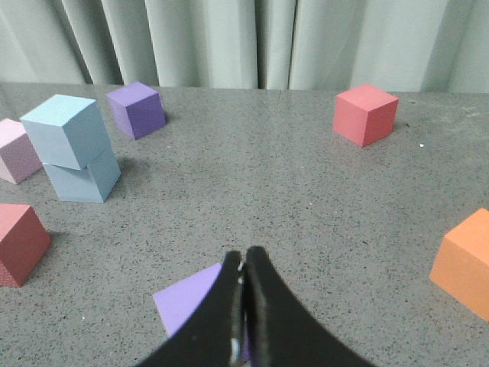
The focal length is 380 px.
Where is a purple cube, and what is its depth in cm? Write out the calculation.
Location: (136, 107)
Opposite edges: (129, 85), (146, 134)
Size in pixels = √((146 − 129)² + (134 − 85)²) = 52 px
Physical size ≈ 8.3 cm
Distance from the camera = focal length × physical size ÷ size in pixels = 380 × 8.3 ÷ 52 = 60.7 cm
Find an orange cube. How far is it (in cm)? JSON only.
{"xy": [461, 267], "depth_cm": 33.2}
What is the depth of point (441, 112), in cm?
60.7
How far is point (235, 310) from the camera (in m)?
0.080
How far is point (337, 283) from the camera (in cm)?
37.4
